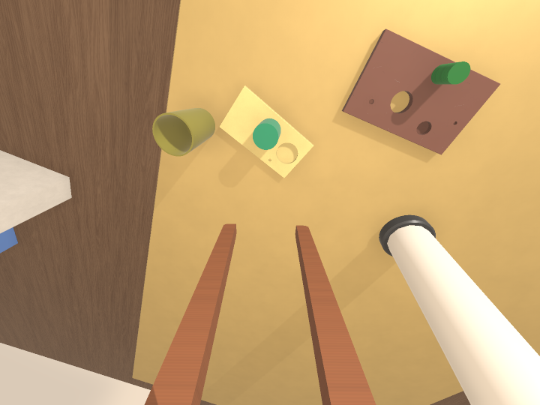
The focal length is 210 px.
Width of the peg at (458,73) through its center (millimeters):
22
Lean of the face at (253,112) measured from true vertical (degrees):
90
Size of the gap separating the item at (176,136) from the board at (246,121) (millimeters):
9
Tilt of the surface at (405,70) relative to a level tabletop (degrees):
0
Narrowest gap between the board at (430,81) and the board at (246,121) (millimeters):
63
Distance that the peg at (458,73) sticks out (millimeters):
35
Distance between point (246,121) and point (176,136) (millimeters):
108
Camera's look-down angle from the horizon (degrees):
60
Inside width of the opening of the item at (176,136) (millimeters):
51
